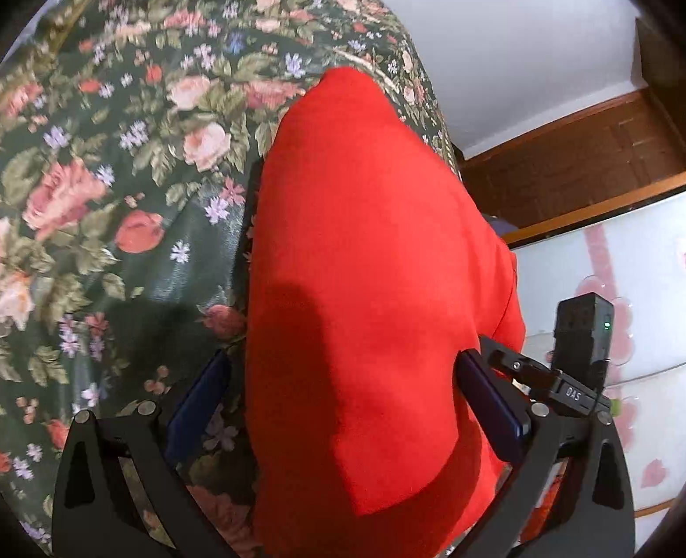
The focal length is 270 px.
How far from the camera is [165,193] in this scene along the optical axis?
0.123 metres

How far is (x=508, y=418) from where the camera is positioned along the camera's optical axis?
6.3 cm

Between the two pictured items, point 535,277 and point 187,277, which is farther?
point 535,277

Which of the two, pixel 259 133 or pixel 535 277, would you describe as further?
pixel 535 277

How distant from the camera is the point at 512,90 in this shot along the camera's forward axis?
1185mm

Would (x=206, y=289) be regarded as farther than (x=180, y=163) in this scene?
No

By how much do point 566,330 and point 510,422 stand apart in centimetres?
21.8

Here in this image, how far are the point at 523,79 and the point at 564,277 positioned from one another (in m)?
1.300

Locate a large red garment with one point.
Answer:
[373, 264]

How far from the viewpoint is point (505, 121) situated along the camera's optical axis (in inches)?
59.36

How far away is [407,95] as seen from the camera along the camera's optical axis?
13.87 inches

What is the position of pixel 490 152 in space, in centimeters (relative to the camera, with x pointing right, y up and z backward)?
(119.0, 101.6, -177.3)

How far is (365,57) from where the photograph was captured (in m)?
0.272

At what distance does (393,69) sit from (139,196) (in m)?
0.382

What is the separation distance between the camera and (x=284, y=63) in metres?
0.179

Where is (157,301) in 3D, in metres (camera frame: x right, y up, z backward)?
(-0.085, -0.011, -0.103)

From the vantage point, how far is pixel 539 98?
1.182 meters

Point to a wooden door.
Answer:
[583,168]

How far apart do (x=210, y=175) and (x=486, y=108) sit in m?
2.023

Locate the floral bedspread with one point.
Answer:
(101, 176)
